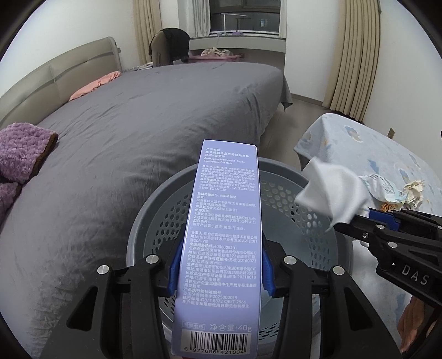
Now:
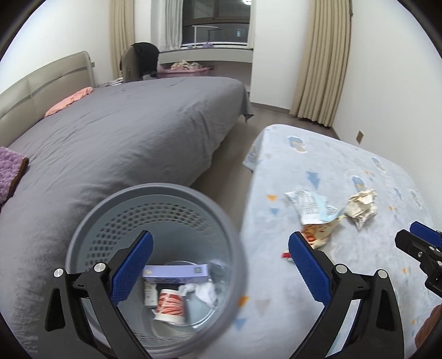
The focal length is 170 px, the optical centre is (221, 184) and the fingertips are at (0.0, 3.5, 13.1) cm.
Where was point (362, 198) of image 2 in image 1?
[415, 186]
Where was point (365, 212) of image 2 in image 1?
[416, 199]
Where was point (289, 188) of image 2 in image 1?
[359, 172]
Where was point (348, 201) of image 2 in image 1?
[404, 189]
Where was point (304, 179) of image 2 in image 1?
[367, 165]
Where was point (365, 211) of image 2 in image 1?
[417, 199]
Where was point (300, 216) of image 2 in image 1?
[376, 197]
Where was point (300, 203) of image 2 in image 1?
[376, 185]
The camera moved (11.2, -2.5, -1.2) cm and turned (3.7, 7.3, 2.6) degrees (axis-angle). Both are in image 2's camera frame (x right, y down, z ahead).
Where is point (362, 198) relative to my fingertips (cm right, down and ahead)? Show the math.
Same point in image 1: (415, 186)
Lens distortion: too large to triangulate
Depth by eye ≈ 21.8 cm
Right of the camera ≈ 24.4 cm
Down from the camera ≈ 2.3 cm
Offset = (right, down, depth) - fingertips = (24.4, 2.3, 21.8) - (0.0, 3.5, 13.1) = (24.4, -1.2, 8.7) cm
Would closing now pinch that exact spot? no
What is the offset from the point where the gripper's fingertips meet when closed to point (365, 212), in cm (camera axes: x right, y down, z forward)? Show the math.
Same point in image 1: (416, 199)
Lens distortion: too large to triangulate
Depth by eye ≈ 21.6 cm
Right of the camera ≈ 25.2 cm
Down from the camera ≈ 4.8 cm
Offset = (right, down, depth) - fingertips = (25.2, 4.8, 21.6) - (0.0, 3.5, 13.1) = (25.2, 1.3, 8.5) cm
Would closing now pinch that exact spot? no
